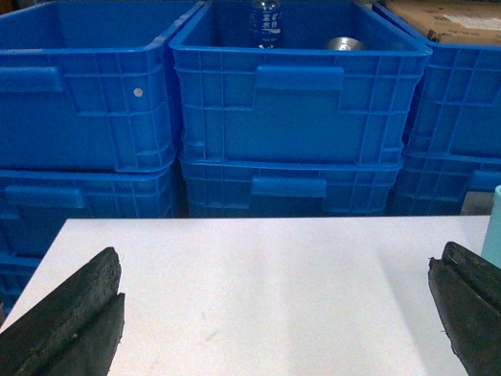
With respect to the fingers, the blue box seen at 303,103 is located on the right.
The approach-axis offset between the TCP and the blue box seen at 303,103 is 0.384 metres.
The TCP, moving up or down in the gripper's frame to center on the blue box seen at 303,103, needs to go 0.111 metres down.
